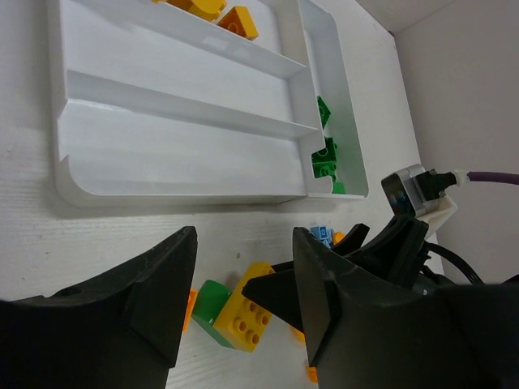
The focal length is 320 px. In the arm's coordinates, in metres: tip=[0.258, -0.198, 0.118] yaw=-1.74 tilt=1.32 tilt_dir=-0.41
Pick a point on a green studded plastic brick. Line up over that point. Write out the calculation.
Green studded plastic brick: at (213, 293)
Going straight down, the gripper lands at: (144, 260)
Error right in the picture ≈ 0.054 m
Error up in the picture ≈ -0.023 m
Picture right, in the arm's axes = (cos(yaw), sin(yaw)) = (cos(-1.74), sin(-1.74)) = (-0.168, -0.986)
Picture up, in the arm's axes = (-sin(yaw), cos(yaw)) = (0.986, -0.168)
Move = error right * picture right + error up * picture up = 0.054 * (-0.168, -0.986) + (-0.023) * (0.986, -0.168) = (-0.032, -0.049) m
New position = tip + move = (0.258, -0.198) + (-0.032, -0.049) = (0.226, -0.247) m
Length of the move = sqrt((-0.032)^2 + (-0.049)^2) = 0.059 m
Lined up before moving (within 0.02 m)? 0.059 >= 0.02, so no
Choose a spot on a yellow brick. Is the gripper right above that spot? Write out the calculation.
Yellow brick: at (242, 322)
Going straight down, the gripper lands at: (144, 260)
Error right in the picture ≈ 0.064 m
Error up in the picture ≈ -0.044 m
Picture right, in the arm's axes = (cos(yaw), sin(yaw)) = (cos(-1.74), sin(-1.74)) = (-0.168, -0.986)
Picture up, in the arm's axes = (-sin(yaw), cos(yaw)) = (0.986, -0.168)
Move = error right * picture right + error up * picture up = 0.064 * (-0.168, -0.986) + (-0.044) * (0.986, -0.168) = (-0.054, -0.056) m
New position = tip + move = (0.258, -0.198) + (-0.054, -0.056) = (0.204, -0.254) m
Length of the move = sqrt((-0.054)^2 + (-0.056)^2) = 0.078 m
Lined up (within 0.02 m)? 0.078 >= 0.02, so no
